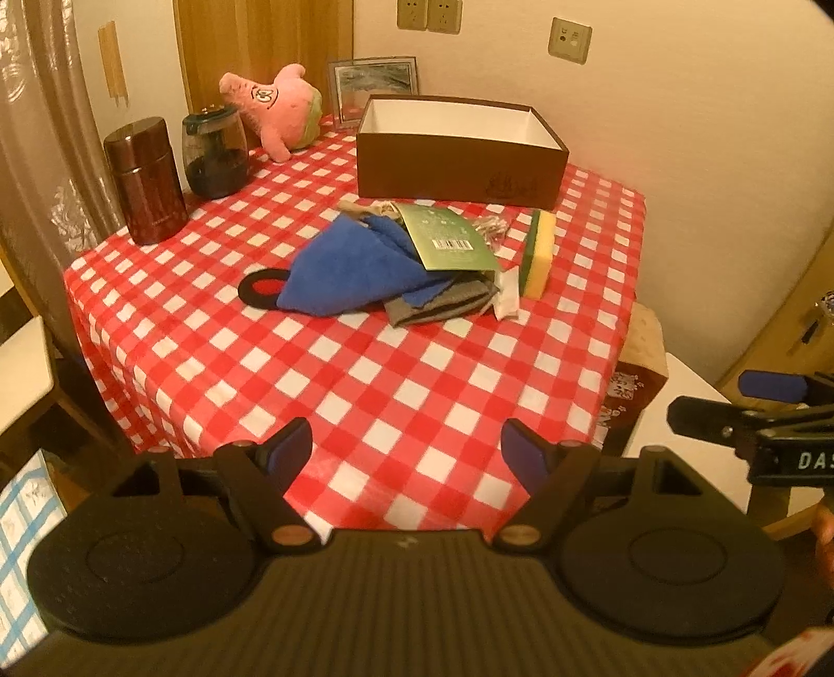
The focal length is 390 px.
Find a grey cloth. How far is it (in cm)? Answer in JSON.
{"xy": [470, 292], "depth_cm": 43.2}
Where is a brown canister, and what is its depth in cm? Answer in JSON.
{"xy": [140, 156], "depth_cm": 43.6}
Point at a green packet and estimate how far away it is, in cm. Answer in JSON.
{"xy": [447, 243], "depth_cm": 46.0}
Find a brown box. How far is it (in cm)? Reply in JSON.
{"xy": [418, 147], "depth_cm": 54.7}
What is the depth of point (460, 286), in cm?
43.9
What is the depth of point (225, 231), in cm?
55.7
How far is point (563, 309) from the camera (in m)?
0.465
